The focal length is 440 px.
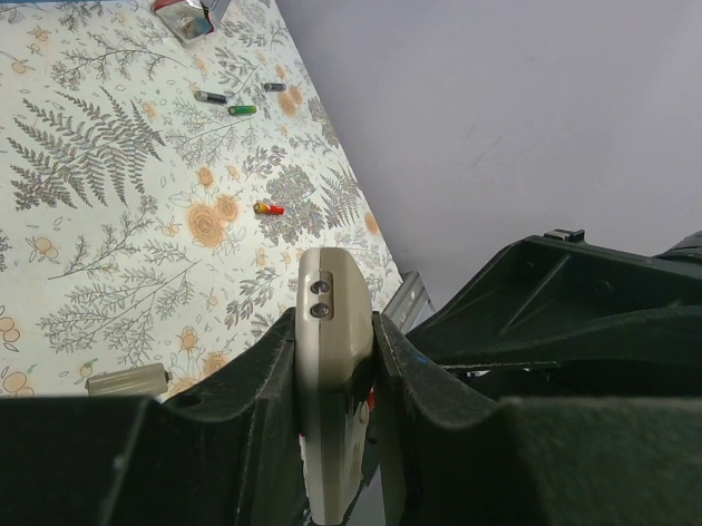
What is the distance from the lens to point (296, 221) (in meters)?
0.568

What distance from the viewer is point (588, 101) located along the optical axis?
63.0 centimetres

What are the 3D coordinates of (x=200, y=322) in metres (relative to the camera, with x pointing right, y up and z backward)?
(-0.137, -0.054, -0.394)

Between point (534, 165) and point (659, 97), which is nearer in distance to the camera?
point (659, 97)

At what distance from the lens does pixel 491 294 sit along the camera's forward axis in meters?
0.174

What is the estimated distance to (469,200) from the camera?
751 millimetres

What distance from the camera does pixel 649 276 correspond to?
0.489 feet

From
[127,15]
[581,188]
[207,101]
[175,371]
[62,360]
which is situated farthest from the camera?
[581,188]

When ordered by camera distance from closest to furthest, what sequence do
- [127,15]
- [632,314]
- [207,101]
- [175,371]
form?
[632,314], [175,371], [127,15], [207,101]

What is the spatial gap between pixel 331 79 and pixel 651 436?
800 millimetres

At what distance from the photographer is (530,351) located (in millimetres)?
141

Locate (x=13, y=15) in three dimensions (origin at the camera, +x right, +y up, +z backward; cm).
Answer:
(-25.9, 19.0, -33.0)

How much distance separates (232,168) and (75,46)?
17.9cm

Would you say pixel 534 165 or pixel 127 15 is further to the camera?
pixel 534 165

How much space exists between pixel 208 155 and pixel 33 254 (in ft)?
0.705

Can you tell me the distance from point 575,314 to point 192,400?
13.5 centimetres

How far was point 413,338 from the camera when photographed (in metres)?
0.152

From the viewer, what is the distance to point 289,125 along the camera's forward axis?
62.1 cm

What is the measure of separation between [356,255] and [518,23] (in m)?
0.407

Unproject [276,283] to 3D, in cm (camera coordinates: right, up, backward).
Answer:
(-8.5, -2.4, -49.9)

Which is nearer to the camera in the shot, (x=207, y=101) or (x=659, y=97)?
(x=207, y=101)

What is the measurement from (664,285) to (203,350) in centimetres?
34.5

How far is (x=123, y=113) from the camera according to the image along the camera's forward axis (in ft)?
1.274
